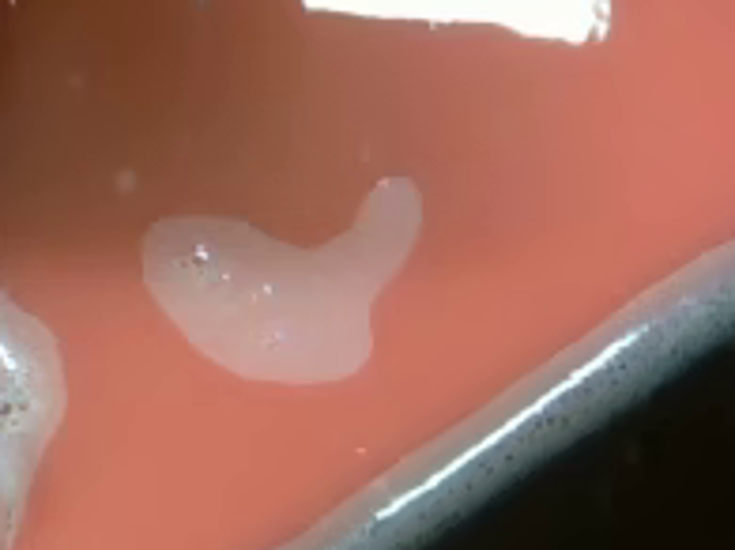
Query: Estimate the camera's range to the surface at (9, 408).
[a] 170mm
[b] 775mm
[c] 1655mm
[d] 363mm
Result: a
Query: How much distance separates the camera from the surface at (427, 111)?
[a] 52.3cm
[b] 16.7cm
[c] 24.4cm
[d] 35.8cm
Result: b
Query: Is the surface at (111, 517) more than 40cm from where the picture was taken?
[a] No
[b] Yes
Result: a
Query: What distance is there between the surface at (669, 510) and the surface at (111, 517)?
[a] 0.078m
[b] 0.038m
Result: a
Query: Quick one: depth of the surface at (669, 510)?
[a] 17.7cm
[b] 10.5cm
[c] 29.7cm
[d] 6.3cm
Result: a
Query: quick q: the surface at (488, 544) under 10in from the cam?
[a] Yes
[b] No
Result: a
